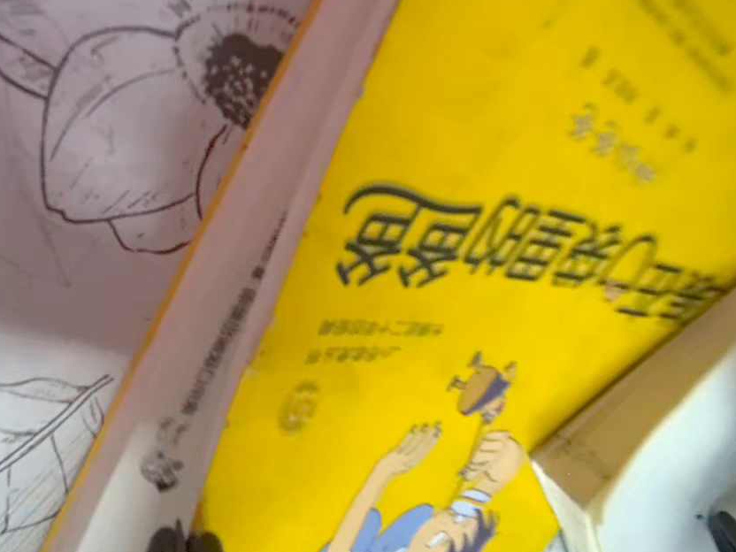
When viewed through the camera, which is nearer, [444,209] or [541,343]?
[444,209]

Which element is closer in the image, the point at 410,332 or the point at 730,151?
the point at 410,332

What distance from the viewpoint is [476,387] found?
0.449 ft

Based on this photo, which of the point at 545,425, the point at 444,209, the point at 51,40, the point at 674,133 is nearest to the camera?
the point at 51,40

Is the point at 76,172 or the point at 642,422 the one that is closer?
the point at 76,172

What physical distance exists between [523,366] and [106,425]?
0.088m

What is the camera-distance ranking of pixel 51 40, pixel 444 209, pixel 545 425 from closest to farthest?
pixel 51 40
pixel 444 209
pixel 545 425

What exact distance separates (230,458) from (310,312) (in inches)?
1.12

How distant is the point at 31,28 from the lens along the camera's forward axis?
0.080 m

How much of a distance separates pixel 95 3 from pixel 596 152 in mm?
90

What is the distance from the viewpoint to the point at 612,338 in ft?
0.508

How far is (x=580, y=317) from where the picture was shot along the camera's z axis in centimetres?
14.3

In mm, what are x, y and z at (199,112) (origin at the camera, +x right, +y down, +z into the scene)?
(-30, -27, 101)

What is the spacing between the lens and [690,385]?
16.7cm

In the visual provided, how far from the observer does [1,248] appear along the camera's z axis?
91 millimetres

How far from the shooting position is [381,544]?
0.476 ft

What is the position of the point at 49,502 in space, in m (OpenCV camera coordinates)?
(-0.069, 0.047, 0.120)

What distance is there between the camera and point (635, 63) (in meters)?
0.119

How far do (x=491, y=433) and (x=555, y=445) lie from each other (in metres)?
0.025

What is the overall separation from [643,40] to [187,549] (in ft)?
0.359

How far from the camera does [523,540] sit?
0.188 m

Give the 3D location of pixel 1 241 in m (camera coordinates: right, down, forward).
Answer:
(-0.063, -0.005, 0.091)
